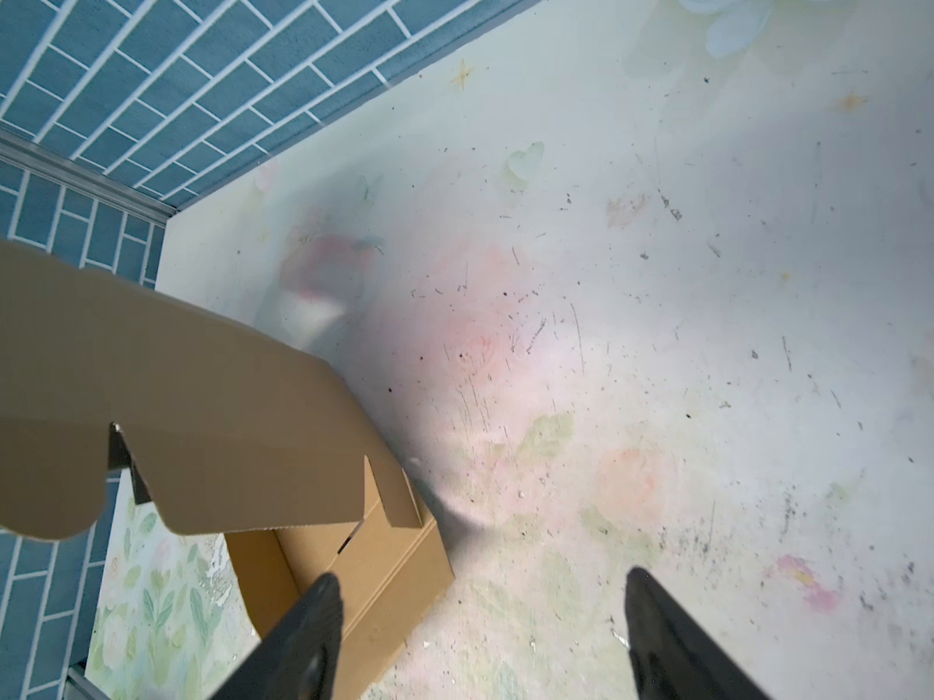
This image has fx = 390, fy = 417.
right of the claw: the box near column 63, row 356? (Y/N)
N.
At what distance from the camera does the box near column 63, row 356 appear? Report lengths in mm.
About 182 millimeters.
